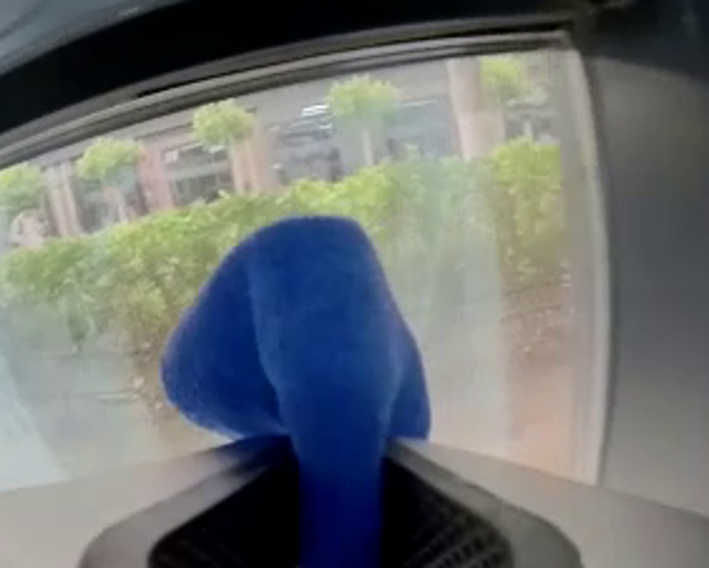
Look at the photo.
pixel of the blue cloth	(302,358)
the point at (617,265) depth estimate (m)	0.158
